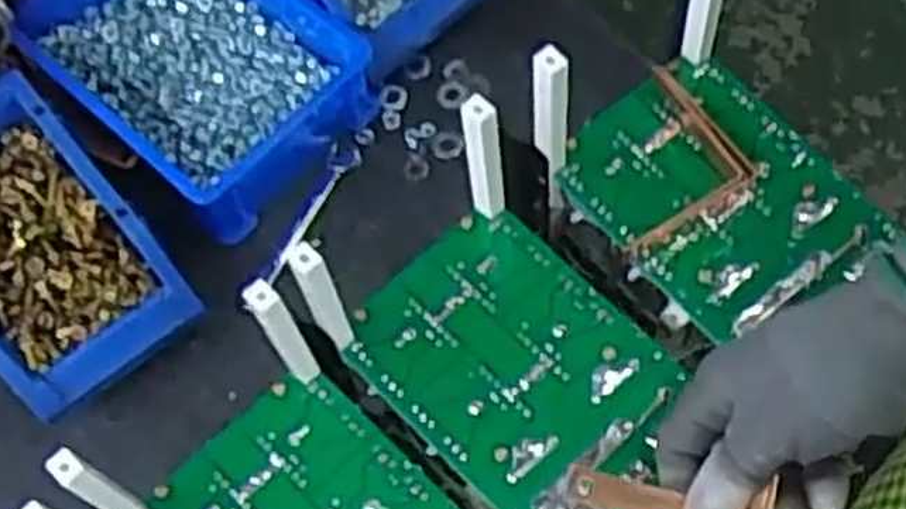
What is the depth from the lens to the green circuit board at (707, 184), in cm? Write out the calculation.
Opposite edges: (617, 99), (814, 293)
Physical size across the line of sight ~ 13.8 cm
Size in pixels = sqrt((814 - 617)**2 + (293 - 99)**2) = 276 px
Focal length ~ 1100 px
Depth = focal length * physical size / size in pixels = 1100 * 13.8 / 276 = 55.0 cm
